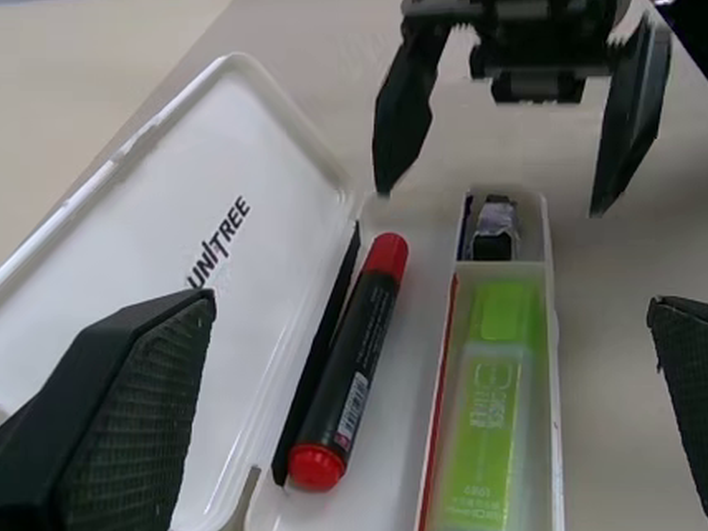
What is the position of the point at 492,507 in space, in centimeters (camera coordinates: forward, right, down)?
(18.0, 3.9, 6.8)

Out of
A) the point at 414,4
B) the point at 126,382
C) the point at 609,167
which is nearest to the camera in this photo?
the point at 126,382

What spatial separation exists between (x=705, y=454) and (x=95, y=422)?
7.5 centimetres

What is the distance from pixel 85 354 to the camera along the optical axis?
7.4 cm

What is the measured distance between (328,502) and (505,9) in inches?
6.86

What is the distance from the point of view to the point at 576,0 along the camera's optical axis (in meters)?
0.22

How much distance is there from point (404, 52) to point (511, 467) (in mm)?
158

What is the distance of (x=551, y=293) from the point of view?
0.24 metres

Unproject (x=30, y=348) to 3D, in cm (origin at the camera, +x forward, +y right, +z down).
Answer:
(15.7, -7.6, 2.0)

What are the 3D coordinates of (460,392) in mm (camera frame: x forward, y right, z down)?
(213, 35, 42)

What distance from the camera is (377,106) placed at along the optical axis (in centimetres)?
24.3

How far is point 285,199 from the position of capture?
0.27 meters

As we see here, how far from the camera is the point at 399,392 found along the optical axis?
0.23 metres

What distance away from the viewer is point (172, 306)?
0.09 m

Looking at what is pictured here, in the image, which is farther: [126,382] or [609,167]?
[609,167]

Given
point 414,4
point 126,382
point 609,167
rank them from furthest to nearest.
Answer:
1. point 414,4
2. point 609,167
3. point 126,382

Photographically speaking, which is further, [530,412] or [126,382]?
[530,412]

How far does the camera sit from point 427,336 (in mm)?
249

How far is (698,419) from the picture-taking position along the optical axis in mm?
85

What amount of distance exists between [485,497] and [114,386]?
139 mm

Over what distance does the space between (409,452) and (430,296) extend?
7.7 centimetres
